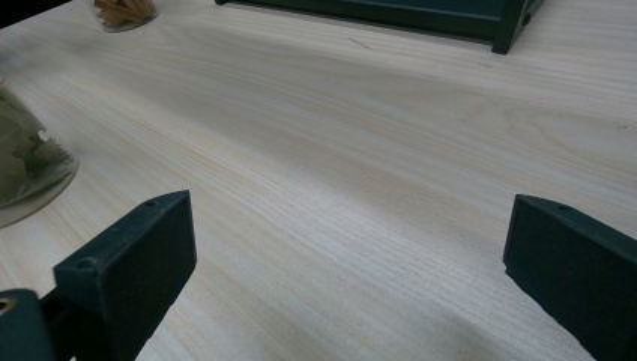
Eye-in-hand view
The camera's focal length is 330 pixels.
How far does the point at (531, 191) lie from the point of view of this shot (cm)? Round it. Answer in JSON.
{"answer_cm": 14}
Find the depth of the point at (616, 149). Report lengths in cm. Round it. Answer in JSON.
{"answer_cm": 15}
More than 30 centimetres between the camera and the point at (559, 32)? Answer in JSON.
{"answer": false}
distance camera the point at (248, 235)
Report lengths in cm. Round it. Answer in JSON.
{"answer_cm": 15}
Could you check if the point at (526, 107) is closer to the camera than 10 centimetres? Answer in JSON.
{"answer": false}
